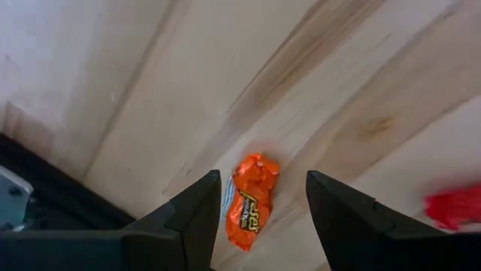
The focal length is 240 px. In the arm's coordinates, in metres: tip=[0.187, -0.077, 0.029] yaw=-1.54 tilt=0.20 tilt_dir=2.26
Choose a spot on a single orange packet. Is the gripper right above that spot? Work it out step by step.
Single orange packet: at (249, 199)
Where the gripper would land: (271, 137)
Offset right in the picture ≈ -0.011 m
Offset up in the picture ≈ -0.034 m
Picture right, in the arm's axes = (cos(yaw), sin(yaw)) = (cos(-1.54), sin(-1.54)) = (0.031, -1.000)
Picture up, in the arm's axes = (-sin(yaw), cos(yaw)) = (1.000, 0.031)
Move = offset right × picture right + offset up × picture up = -0.011 × (0.031, -1.000) + (-0.034) × (1.000, 0.031) = (-0.034, 0.010) m
New position = tip + move = (0.187, -0.077) + (-0.034, 0.010) = (0.153, -0.067) m
Length of the move = √((-0.034)² + 0.010²) = 0.035 m
Lined up (within 0.02 m)? 0.035 ≥ 0.02, so no
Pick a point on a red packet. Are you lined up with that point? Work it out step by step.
Red packet: at (455, 208)
Where the gripper would land: (271, 137)
Offset right in the picture ≈ 0.102 m
Offset up in the picture ≈ -0.027 m
Picture right, in the arm's axes = (cos(yaw), sin(yaw)) = (cos(-1.54), sin(-1.54)) = (0.031, -1.000)
Picture up, in the arm's axes = (-sin(yaw), cos(yaw)) = (1.000, 0.031)
Move = offset right × picture right + offset up × picture up = 0.102 × (0.031, -1.000) + (-0.027) × (1.000, 0.031) = (-0.024, -0.103) m
New position = tip + move = (0.187, -0.077) + (-0.024, -0.103) = (0.163, -0.180) m
Length of the move = √((-0.024)² + (-0.103)²) = 0.106 m
Lined up (within 0.02 m)? 0.106 ≥ 0.02, so no
